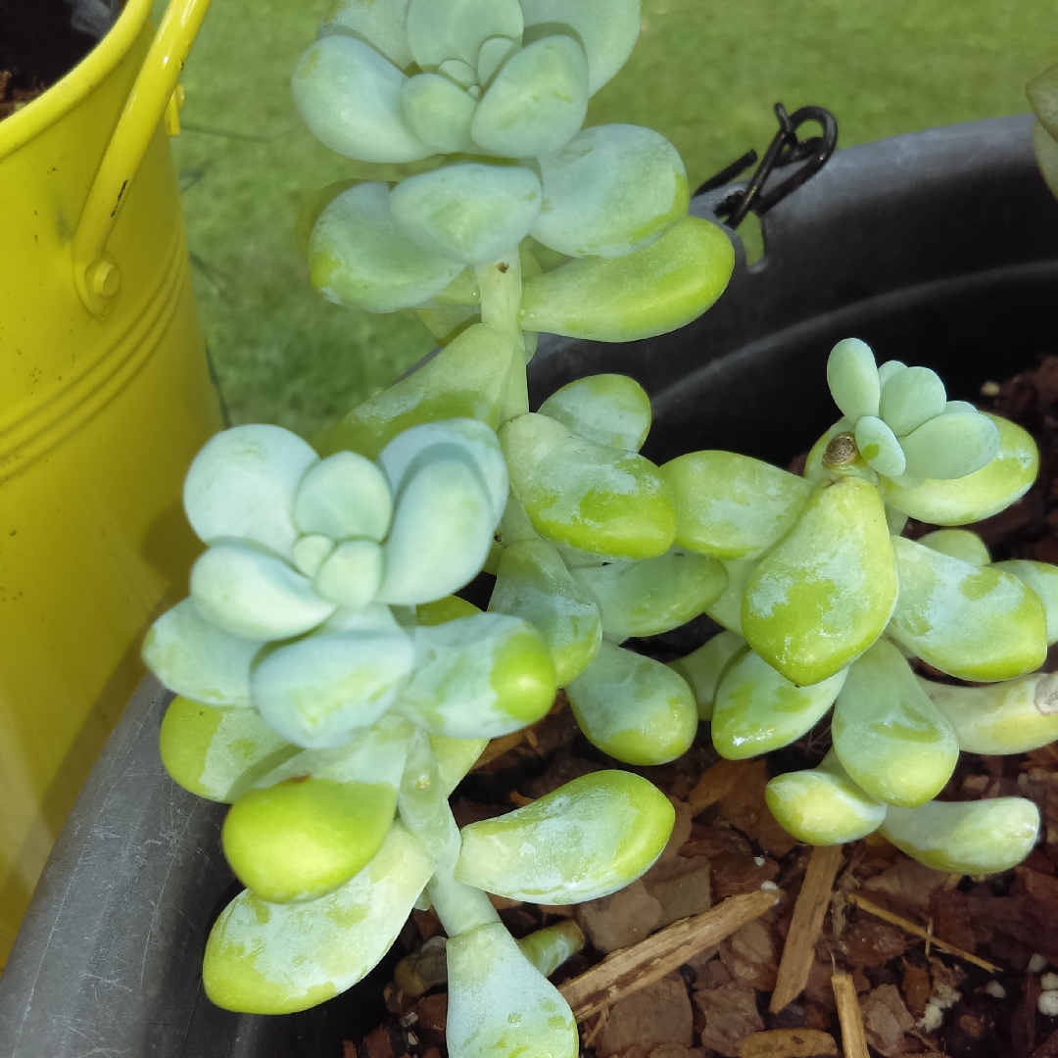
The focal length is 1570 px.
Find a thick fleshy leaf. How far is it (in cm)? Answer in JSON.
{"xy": [314, 936], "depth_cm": 22.7}
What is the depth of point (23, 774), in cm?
33.5
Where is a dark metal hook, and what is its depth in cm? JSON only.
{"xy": [775, 161], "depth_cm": 31.8}
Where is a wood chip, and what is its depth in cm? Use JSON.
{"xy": [660, 953], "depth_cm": 28.7}
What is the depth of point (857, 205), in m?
0.341
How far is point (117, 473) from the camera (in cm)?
33.7
